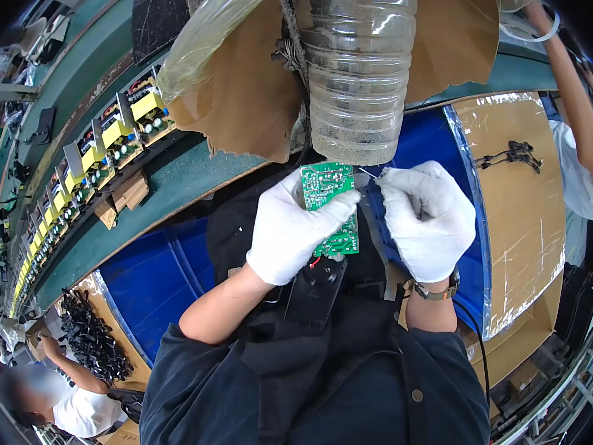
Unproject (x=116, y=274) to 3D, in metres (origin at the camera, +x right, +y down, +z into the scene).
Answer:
(-0.430, 0.116, 0.406)

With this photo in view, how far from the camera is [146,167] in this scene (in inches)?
10.58

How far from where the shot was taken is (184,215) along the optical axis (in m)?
0.82

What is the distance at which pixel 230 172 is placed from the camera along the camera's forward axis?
0.888ft

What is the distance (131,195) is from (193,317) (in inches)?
7.82

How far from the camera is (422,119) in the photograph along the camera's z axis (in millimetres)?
352

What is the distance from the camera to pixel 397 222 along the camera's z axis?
0.16m

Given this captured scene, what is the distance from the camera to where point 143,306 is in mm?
438

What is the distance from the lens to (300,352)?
0.21 meters

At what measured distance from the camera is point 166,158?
0.886ft

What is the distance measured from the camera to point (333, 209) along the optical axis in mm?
181

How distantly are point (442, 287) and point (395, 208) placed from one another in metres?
0.13

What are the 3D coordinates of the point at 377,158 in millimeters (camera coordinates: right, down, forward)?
(54, -44, 142)

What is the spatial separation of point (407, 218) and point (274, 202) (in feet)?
0.38

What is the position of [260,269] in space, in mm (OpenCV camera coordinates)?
(-34, 44, 207)
